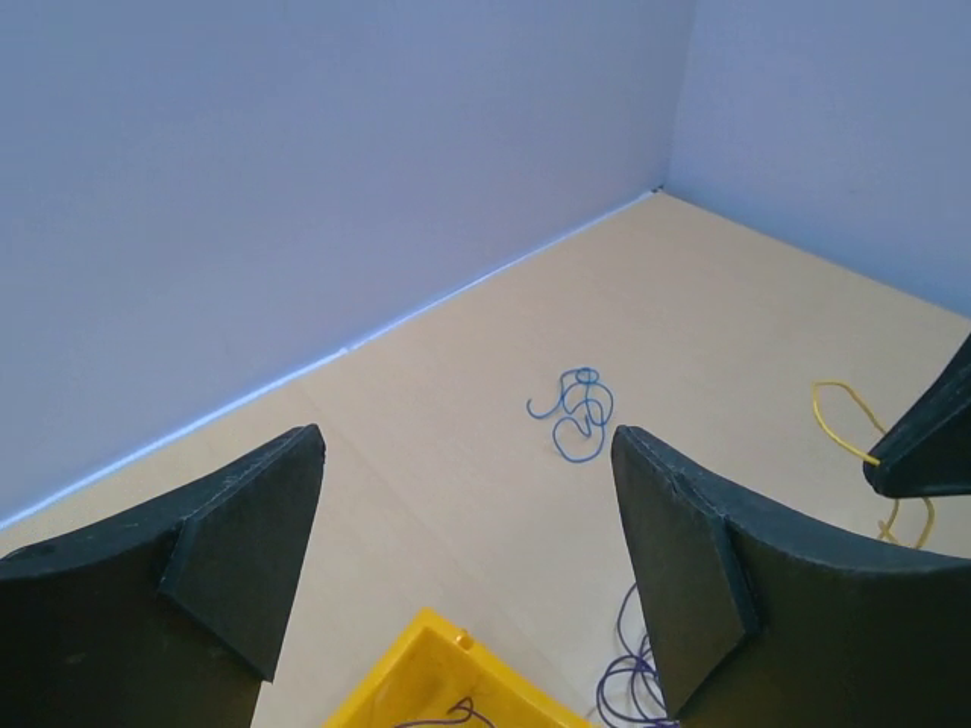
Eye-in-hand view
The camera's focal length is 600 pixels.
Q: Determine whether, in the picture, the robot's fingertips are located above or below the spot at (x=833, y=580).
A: above
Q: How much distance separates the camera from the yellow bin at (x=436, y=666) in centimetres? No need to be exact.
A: 37 centimetres
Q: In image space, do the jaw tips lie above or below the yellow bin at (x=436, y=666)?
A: above
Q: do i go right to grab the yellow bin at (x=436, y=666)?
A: no
